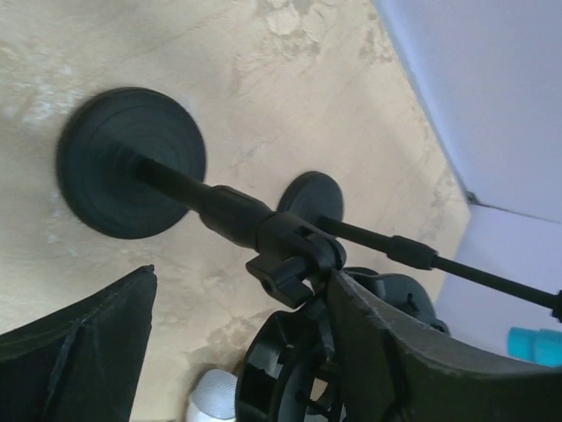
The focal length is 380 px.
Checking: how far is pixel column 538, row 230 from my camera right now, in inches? 32.7
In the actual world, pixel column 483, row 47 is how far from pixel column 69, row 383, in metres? 0.549
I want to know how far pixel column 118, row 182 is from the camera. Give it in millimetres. 256
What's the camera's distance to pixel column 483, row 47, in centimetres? 47.5
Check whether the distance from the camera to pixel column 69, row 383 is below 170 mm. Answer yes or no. Yes
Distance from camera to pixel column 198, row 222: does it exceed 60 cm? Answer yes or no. No
